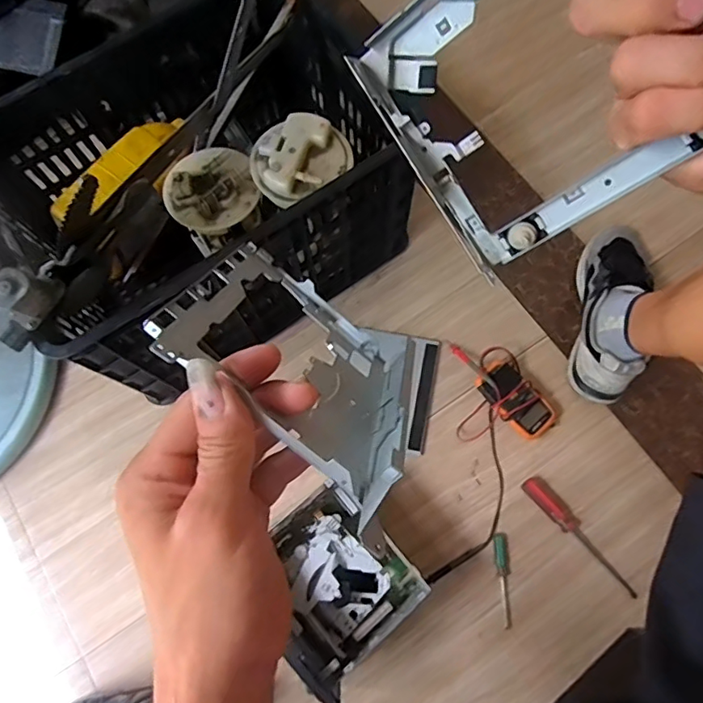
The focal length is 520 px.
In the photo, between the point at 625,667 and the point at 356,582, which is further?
the point at 356,582

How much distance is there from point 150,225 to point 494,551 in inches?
26.30

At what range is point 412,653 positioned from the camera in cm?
67.5

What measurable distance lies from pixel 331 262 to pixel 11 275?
1.342ft

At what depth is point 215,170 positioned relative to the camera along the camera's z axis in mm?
628

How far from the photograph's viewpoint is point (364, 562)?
2.230 feet

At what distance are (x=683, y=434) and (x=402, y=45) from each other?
735 millimetres

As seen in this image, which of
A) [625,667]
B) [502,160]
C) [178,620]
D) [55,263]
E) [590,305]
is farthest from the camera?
[502,160]

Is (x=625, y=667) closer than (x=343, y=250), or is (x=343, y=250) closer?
(x=625, y=667)

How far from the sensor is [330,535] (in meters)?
0.675

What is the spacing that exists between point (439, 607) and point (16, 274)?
0.618 meters

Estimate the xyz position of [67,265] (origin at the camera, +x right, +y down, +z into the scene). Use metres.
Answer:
(-0.275, -0.083, 0.506)

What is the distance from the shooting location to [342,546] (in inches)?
26.60

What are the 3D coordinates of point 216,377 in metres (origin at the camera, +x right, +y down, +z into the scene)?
(-0.056, 0.011, 0.217)

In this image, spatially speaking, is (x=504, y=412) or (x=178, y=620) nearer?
(x=178, y=620)

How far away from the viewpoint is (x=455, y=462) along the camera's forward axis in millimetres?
749

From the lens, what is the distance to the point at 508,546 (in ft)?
2.346

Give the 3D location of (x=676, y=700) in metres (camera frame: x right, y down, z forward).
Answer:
(0.239, 0.257, 0.384)

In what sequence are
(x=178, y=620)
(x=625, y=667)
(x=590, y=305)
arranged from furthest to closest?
1. (x=590, y=305)
2. (x=625, y=667)
3. (x=178, y=620)

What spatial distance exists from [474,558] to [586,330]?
349 mm

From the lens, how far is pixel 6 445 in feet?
2.474

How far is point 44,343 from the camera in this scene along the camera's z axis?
1.732 feet

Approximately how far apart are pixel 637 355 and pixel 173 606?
2.103ft
